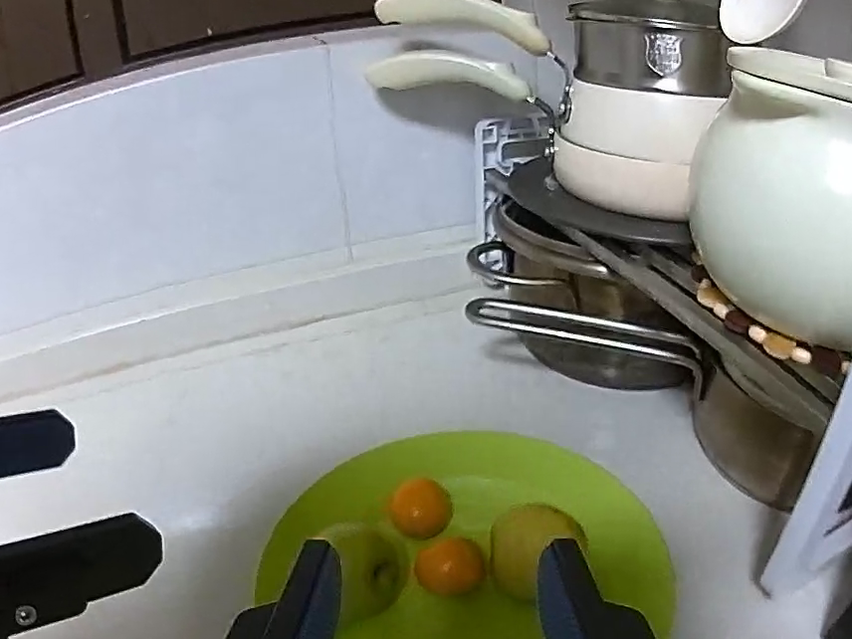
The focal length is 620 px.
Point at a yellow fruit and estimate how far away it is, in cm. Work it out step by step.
Pixel: (527, 530)
Opposite edges: (495, 579), (562, 512)
Span in the image = sqrt((562 - 495)^2 + (579 - 512)^2) = 95 px
Real span: about 4.7 cm
Depth = focal length * real span / span in the image = 620 * 4.7 / 95 = 30.7 cm
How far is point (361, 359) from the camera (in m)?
0.505
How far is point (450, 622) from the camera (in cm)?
30.0
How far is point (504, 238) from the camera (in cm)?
43.7
